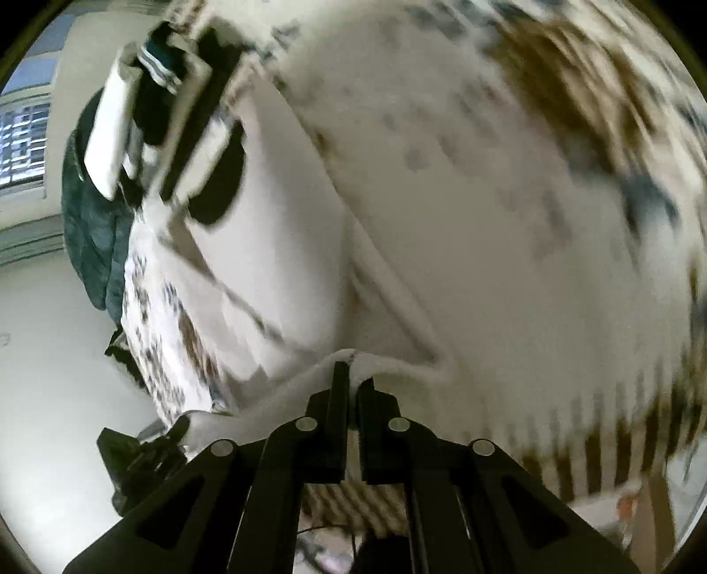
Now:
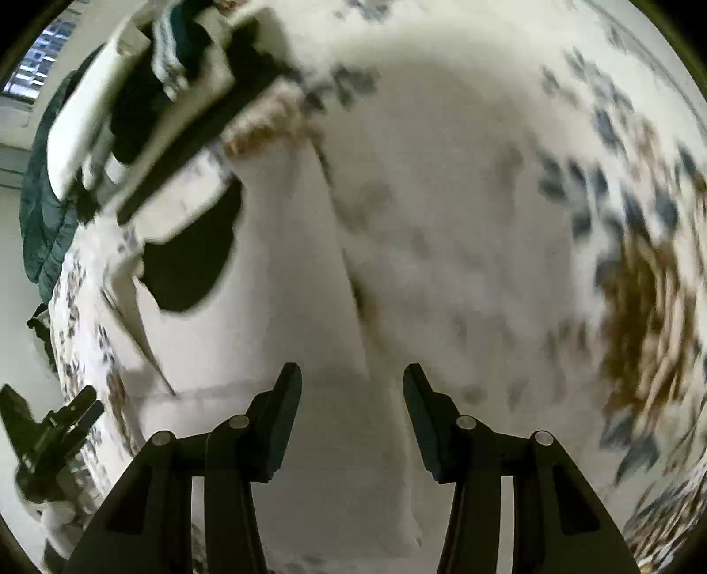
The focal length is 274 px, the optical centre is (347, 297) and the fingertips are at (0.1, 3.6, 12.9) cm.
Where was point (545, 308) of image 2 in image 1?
[445, 85]
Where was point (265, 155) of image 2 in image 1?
[248, 96]
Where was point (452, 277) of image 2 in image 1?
[372, 97]
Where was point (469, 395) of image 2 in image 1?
[408, 157]
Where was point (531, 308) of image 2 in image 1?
[434, 90]
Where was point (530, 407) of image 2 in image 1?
[471, 156]
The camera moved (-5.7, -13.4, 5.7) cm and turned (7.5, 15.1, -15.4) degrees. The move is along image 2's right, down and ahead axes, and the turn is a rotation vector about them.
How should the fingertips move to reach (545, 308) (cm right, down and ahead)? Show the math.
Match in image 1: (445, 85)
Lens distortion: noticeable, but triangulation still works here
Without the rotation = (445, 85) rotated by (-7.5, -15.1, 15.4) degrees = (405, 169)
Parallax in x = 405 - 545 = -140 px
Pixels from centre = 405 - 347 = 58 px
Depth = (focal length * move right - pixels from centre * move ahead) / parallax = (274 * (-5.7) - 58 * 5.7) / (-140) = (-1561.8 - 330.6) / (-140) = -1892.4 / (-140) = 13.5 cm
Right of the camera ~ 12.2 cm
Down from the camera ~ 0.7 cm
Offset = (right, down, depth) - fingertips = (12.2, 0.7, 13.5) - (0.1, 3.6, 12.9) = (12.1, -2.9, 0.6) cm
Between the fingers? no
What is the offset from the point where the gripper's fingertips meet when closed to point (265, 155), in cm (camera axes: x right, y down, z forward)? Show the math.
Match in image 1: (248, 96)
Lens distortion: too large to triangulate
Depth ~ 21.9 cm
Right of the camera ~ -7.5 cm
Down from the camera ~ -13.0 cm
Offset = (right, down, depth) - fingertips = (-7.5, -13.0, 21.9) - (0.1, 3.6, 12.9) = (-7.6, -16.6, 9.0) cm
Between the fingers? no
